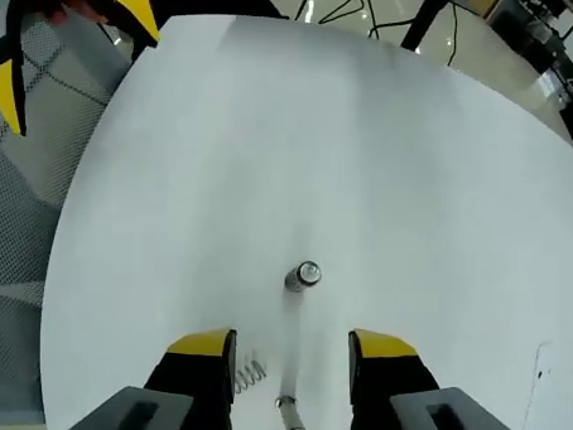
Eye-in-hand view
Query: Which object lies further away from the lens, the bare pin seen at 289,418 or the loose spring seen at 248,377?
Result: The loose spring is further away.
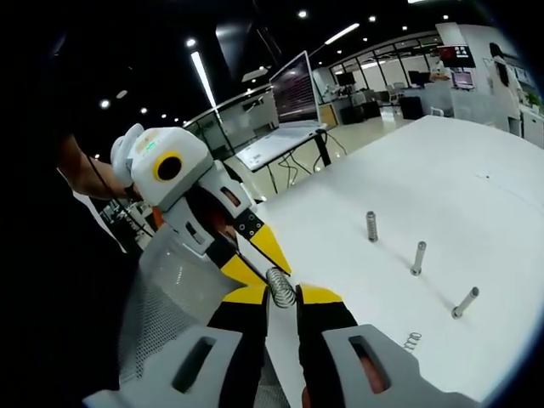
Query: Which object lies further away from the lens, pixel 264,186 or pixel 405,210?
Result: Pixel 264,186 is further away.
